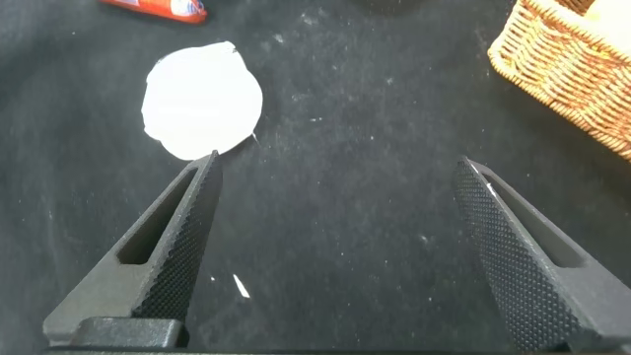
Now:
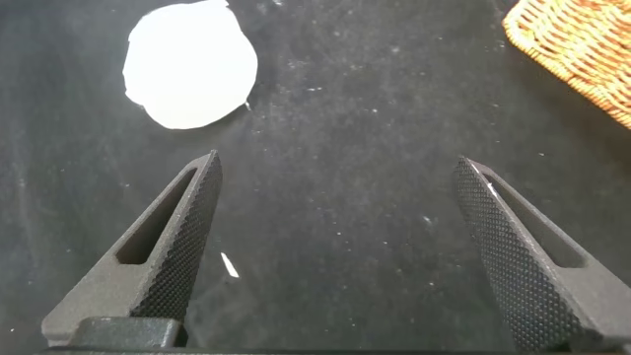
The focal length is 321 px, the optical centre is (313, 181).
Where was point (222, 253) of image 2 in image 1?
[233, 275]
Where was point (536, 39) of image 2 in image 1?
[518, 68]
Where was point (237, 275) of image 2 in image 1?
[248, 295]
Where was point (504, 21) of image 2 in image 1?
[488, 51]
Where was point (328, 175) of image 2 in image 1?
[331, 199]
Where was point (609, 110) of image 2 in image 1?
[589, 131]
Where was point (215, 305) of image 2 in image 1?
[228, 324]
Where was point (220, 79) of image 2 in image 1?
[229, 113]
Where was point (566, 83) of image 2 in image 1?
[548, 107]
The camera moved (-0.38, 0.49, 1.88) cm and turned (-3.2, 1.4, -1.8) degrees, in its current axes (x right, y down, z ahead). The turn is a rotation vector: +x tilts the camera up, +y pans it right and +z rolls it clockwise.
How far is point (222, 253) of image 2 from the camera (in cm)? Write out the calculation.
Same point in image 1: (233, 275)
Lens distortion: small
Corrected for the turn = (233, 275) rotated by (3.2, -1.4, 1.8) degrees = (223, 254)
Parallax in x = 223 − 222 = 1 px, too small to triangulate
Depth by eye ≈ 22.7 cm
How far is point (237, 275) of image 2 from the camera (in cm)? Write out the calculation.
Same point in image 1: (248, 295)
Lens distortion: small
Corrected for the turn = (248, 295) rotated by (3.2, -1.4, 1.8) degrees = (238, 274)
Parallax in x = 238 − 237 = 1 px, too small to triangulate
Depth by eye ≈ 22.1 cm
